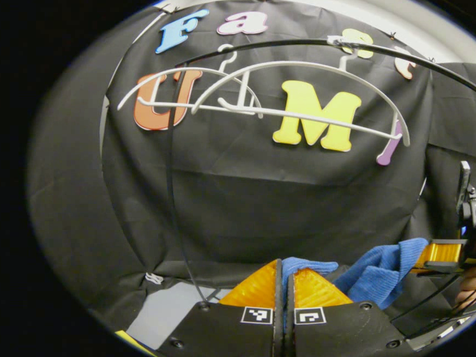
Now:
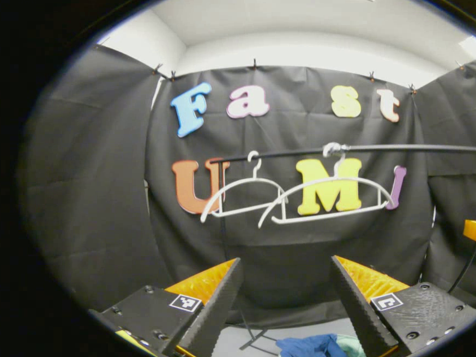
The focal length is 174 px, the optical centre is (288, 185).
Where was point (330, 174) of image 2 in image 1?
[322, 105]
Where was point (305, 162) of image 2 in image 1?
[294, 83]
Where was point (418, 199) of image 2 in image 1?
[411, 165]
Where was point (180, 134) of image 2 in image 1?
[158, 50]
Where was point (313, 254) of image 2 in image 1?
[283, 196]
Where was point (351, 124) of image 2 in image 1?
[358, 63]
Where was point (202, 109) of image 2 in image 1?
[190, 28]
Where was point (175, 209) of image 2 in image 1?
[129, 126]
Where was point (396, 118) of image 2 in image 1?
[408, 75]
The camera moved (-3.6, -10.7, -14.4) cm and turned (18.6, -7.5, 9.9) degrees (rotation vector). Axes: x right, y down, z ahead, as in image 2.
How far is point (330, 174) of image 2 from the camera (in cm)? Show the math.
In image 1: (322, 105)
Lens distortion: too large to triangulate
Depth by eye ≈ 81.5 cm
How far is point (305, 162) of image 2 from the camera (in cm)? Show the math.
In image 1: (294, 83)
Lens distortion: too large to triangulate
Depth by eye ≈ 79.1 cm
